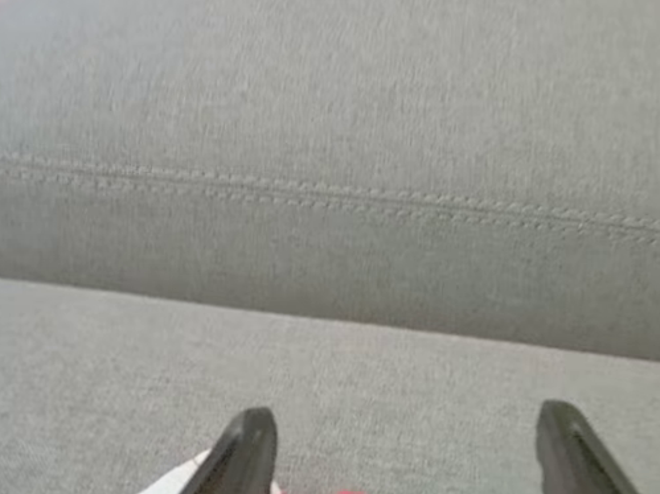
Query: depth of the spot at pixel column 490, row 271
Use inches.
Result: 12.3in or so.
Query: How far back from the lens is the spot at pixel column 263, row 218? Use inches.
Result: Close to 12.9in.
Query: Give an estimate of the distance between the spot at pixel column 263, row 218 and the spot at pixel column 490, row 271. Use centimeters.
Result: About 11.2cm, straight-line.
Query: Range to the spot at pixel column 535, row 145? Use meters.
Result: It's about 0.318m away.
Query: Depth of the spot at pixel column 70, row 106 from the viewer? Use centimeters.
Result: I'd say 35.2cm.
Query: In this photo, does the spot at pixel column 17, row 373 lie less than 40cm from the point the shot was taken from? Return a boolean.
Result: true
